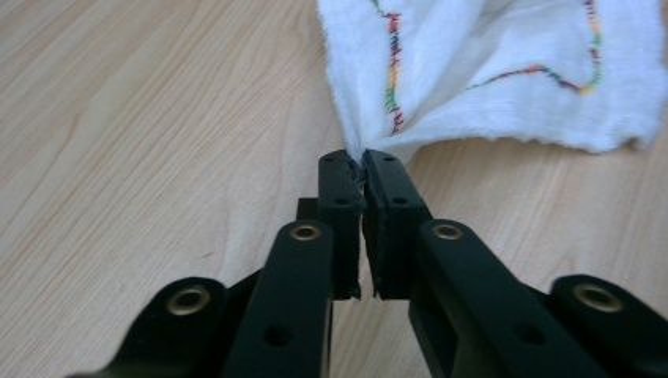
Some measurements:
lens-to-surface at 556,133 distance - 139 mm.
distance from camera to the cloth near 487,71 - 141 mm.
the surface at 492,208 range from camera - 138 mm.
